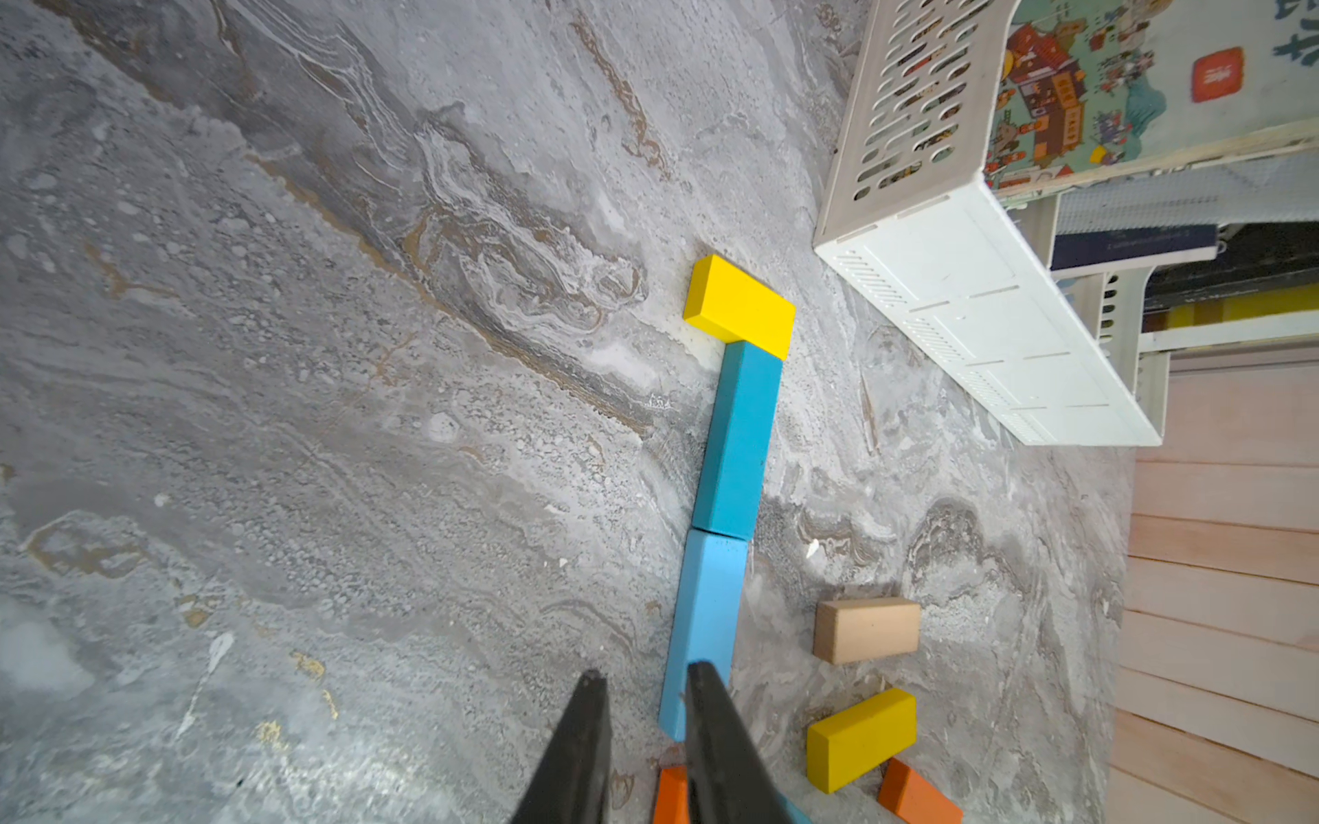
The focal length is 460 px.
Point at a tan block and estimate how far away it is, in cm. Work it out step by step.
Pixel: (867, 627)
Edges: (864, 599), (868, 659)
Apparent size = sqrt((868 - 864)^2 + (659 - 599)^2) = 60 px
Physical size ≈ 3.4 cm
Distance from the camera = focal length * physical size / apparent size = 460 * 3.4 / 60 = 26.1 cm
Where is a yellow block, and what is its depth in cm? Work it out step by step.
Pixel: (735, 310)
Edges: (724, 341), (756, 280)
Apparent size = sqrt((756 - 724)^2 + (341 - 280)^2) = 69 px
Physical size ≈ 3.3 cm
Distance from the camera = focal length * physical size / apparent size = 460 * 3.3 / 69 = 22.0 cm
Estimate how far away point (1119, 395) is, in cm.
31.3
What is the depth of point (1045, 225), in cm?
25.1
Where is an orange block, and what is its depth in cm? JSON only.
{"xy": [909, 796], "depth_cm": 30.1}
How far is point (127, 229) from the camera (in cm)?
12.8
